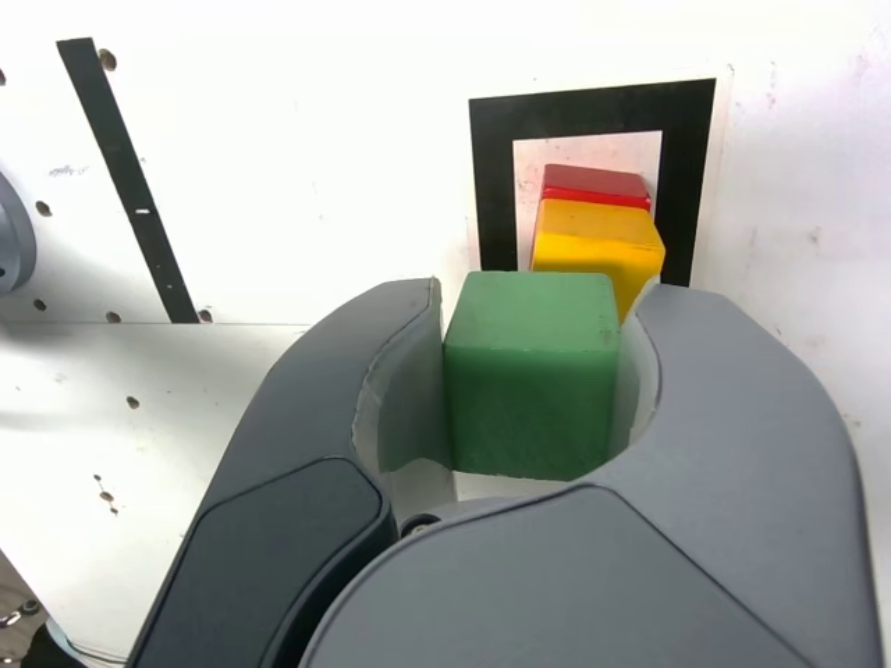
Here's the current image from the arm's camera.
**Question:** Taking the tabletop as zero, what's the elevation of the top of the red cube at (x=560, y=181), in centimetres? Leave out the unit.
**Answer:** 3.8

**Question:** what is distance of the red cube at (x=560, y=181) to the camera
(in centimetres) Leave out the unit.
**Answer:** 21.3

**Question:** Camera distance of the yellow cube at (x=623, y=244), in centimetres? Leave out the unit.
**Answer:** 16.7

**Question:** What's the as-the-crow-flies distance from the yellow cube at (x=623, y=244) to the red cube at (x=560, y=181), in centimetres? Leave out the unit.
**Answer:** 5.7

